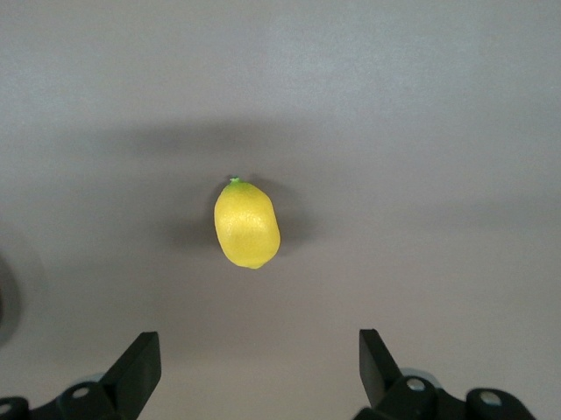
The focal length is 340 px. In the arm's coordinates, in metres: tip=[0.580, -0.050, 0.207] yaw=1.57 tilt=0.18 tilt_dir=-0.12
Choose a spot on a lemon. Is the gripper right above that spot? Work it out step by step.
Lemon: at (248, 234)
Spot straight below the gripper: (272, 223)
Offset right in the picture ≈ -0.021 m
Offset up in the picture ≈ -0.005 m
Picture right, in the arm's axes = (cos(yaw), sin(yaw)) = (cos(1.57), sin(1.57)) = (0.001, 1.000)
Picture up, in the arm's axes = (-sin(yaw), cos(yaw)) = (-1.000, 0.001)
Move = offset right * picture right + offset up * picture up = -0.021 * (0.001, 1.000) + (-0.005) * (-1.000, 0.001) = (0.005, -0.021) m
Target = tip + move = (0.580, -0.050) + (0.005, -0.021) = (0.585, -0.071) m
Length of the move = sqrt(0.005^2 + (-0.021)^2) = 0.022 m
Lined up (within 0.02 m)? 0.022 >= 0.02, so no
